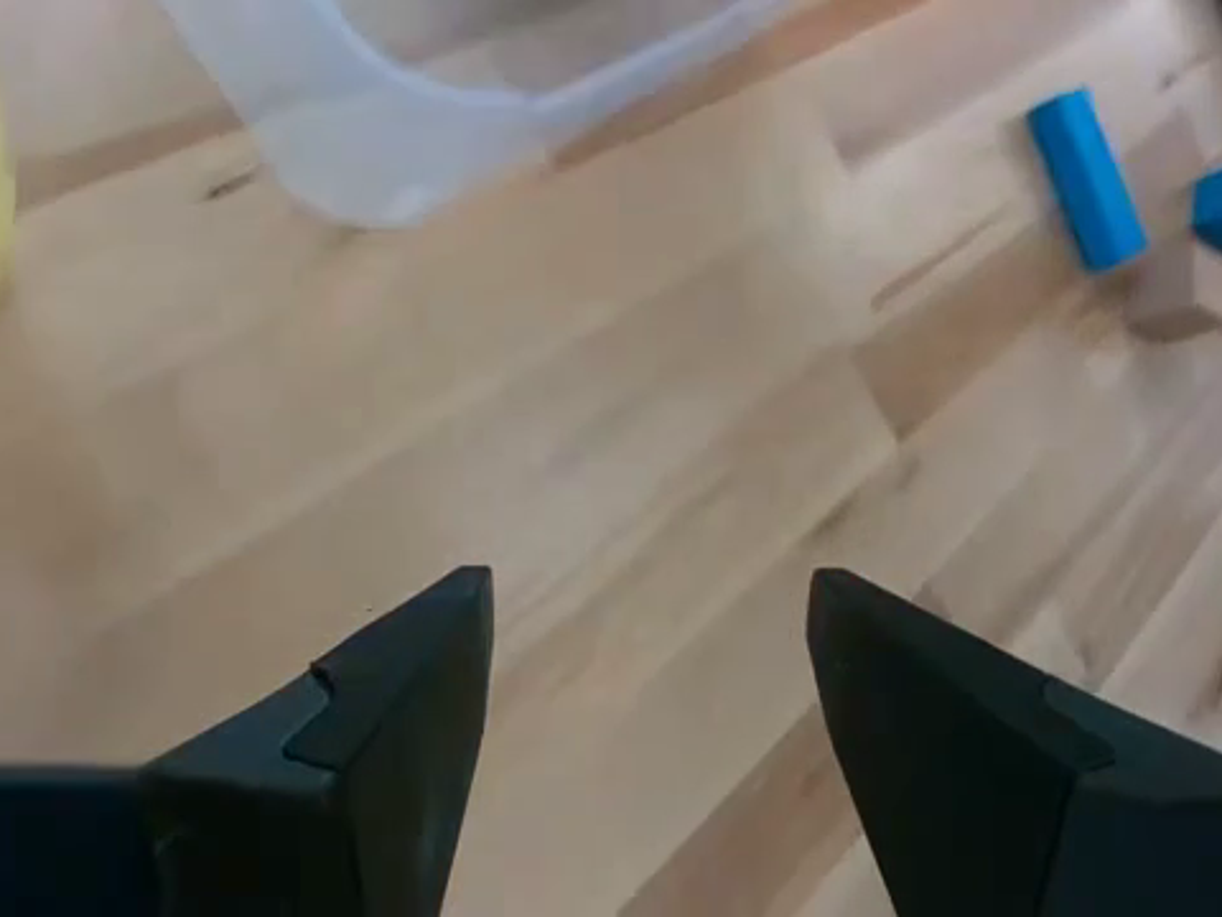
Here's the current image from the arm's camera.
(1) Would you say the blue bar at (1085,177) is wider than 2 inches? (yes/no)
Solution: No.
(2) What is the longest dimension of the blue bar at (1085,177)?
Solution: Around 2.9 inches.
